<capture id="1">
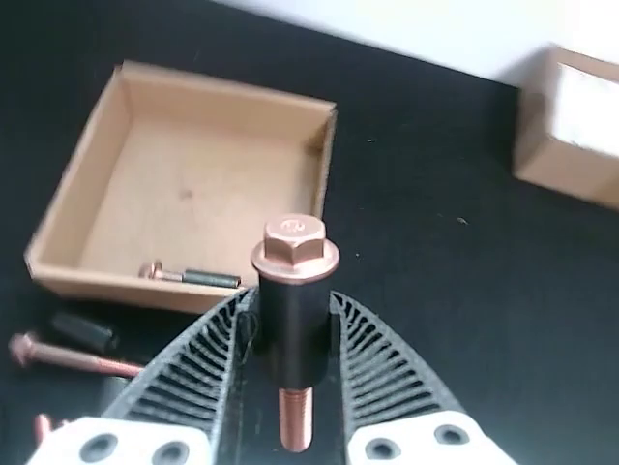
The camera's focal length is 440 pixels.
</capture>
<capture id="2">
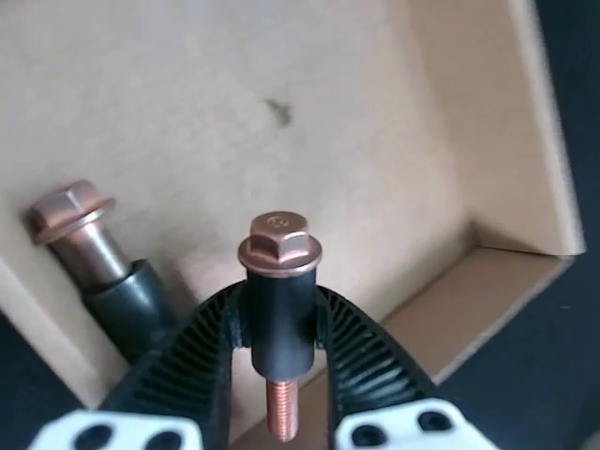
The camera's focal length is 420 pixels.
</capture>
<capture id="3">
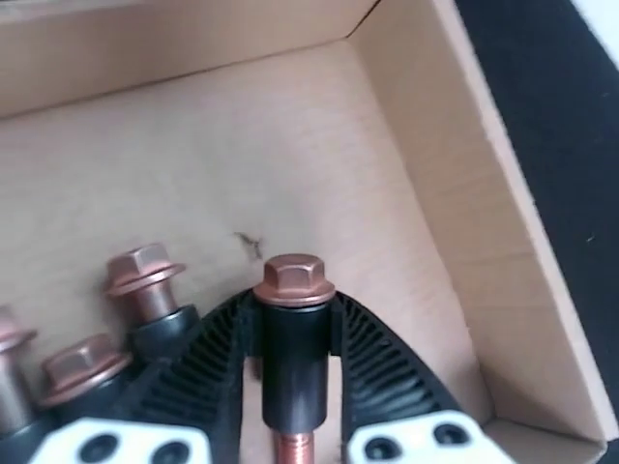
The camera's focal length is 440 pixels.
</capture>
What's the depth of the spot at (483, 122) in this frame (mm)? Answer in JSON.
{"answer_mm": 143}

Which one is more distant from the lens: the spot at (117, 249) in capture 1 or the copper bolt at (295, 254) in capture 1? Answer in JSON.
{"answer": "spot at (117, 249) in capture 1"}

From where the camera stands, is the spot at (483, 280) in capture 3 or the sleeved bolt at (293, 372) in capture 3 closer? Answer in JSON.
{"answer": "sleeved bolt at (293, 372) in capture 3"}

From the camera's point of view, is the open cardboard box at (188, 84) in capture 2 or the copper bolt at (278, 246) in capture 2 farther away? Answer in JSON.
{"answer": "open cardboard box"}

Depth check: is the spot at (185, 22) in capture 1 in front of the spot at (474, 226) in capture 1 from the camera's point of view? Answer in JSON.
{"answer": false}

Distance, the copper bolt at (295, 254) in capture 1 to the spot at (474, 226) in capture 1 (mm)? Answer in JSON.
{"answer_mm": 270}

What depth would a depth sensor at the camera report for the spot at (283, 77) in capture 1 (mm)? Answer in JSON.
{"answer_mm": 406}

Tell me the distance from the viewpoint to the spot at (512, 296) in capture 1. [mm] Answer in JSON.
{"answer_mm": 315}

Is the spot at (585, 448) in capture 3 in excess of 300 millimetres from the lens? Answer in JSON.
{"answer": false}

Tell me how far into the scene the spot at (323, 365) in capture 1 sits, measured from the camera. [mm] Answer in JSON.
{"answer_mm": 127}

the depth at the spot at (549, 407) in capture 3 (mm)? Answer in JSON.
{"answer_mm": 155}

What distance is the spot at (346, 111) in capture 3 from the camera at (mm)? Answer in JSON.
{"answer_mm": 173}

